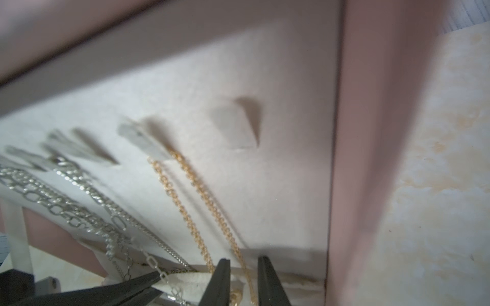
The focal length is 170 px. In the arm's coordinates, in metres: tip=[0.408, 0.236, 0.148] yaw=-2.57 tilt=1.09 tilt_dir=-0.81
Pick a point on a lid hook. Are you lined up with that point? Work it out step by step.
Lid hook: pixel (145, 140)
Where the gripper would land if lowered straight down: (243, 260)
Offset right in the image ≈ -0.008 m
Offset up in the image ≈ 0.025 m
Image right, in the arm's axes = (cos(yaw), sin(yaw)) = (cos(-2.57), sin(-2.57)) = (-0.841, -0.541)
Image up, in the arm's axes = (-sin(yaw), cos(yaw)) = (0.541, -0.841)
Move = offset right × image right + offset up × image up = -0.008 × (-0.841, -0.541) + 0.025 × (0.541, -0.841) = (0.020, -0.017) m
New position = tip + move = (0.408, 0.236) + (0.020, -0.017) = (0.428, 0.219) m
Distance to move = √(0.020² + (-0.017)²) = 0.026 m
Lined up (within 0.02 m)? 0.026 ≥ 0.02, so no
